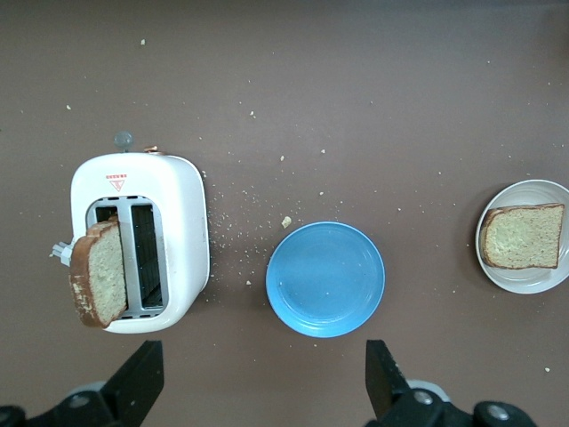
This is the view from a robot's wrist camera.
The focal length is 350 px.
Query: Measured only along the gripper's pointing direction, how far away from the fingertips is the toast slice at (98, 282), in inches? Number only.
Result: 7.4
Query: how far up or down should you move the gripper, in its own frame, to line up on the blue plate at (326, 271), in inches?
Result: down: 2.6
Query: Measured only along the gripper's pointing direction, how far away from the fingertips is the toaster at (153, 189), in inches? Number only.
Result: 9.6
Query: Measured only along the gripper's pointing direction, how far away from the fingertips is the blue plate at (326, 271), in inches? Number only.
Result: 16.4
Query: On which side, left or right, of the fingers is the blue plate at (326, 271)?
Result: right
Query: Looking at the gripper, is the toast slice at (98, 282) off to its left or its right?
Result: left
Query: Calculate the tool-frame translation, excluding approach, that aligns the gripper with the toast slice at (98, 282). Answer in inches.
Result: left: 7.3, down: 0.9
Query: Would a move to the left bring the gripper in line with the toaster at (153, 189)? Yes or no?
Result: Yes
